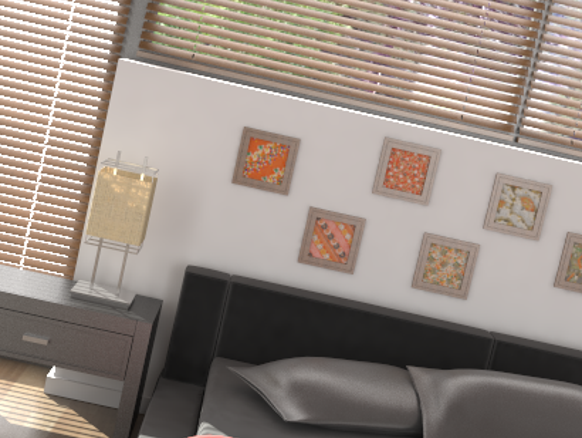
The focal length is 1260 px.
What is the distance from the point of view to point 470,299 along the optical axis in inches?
175

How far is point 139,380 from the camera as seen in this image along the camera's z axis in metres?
4.00

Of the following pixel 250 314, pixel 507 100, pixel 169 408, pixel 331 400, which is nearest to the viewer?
pixel 331 400

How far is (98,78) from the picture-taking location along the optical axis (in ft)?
15.3

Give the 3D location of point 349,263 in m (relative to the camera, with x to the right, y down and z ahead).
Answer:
(0.21, 0.16, 4.40)

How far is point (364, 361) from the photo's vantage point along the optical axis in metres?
3.95

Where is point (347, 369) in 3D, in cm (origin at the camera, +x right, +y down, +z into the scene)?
(17, 46, 382)

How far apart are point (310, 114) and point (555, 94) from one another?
99cm

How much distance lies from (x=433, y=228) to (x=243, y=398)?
3.37 ft

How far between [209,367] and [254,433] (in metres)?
0.82

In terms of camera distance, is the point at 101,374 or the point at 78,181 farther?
the point at 78,181

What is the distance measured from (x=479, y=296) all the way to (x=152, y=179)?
1.24 meters

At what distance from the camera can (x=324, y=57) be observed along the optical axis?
4594mm

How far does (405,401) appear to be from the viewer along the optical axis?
3.78 m

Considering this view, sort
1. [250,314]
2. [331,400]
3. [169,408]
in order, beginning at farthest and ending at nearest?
[250,314], [169,408], [331,400]

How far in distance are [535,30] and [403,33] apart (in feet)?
1.62

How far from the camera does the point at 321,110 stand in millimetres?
4342

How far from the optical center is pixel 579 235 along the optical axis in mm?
4405

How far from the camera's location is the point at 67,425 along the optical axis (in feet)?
13.6

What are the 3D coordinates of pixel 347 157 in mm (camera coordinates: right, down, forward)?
(194, -214, 4365)

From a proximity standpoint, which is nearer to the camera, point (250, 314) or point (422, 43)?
point (250, 314)

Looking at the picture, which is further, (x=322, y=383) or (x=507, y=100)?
(x=507, y=100)

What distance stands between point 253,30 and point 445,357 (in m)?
1.36
